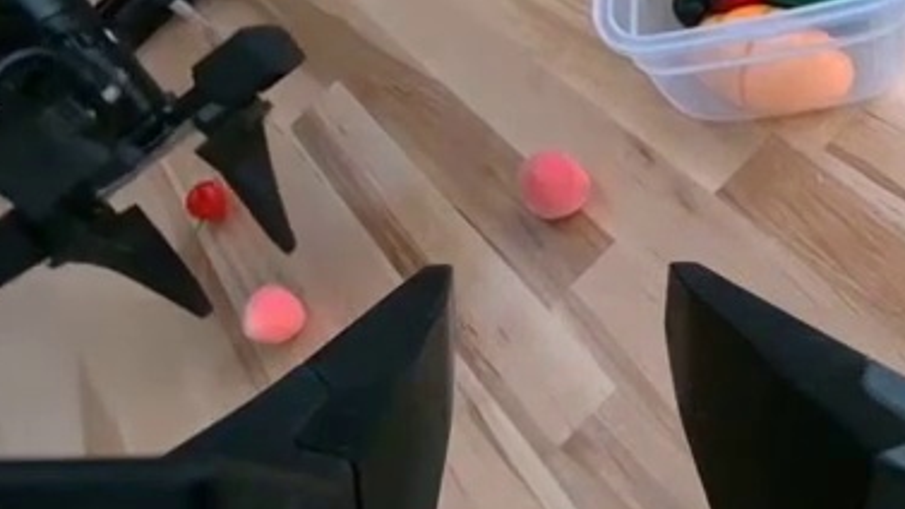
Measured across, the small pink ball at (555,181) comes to 0.031 metres.
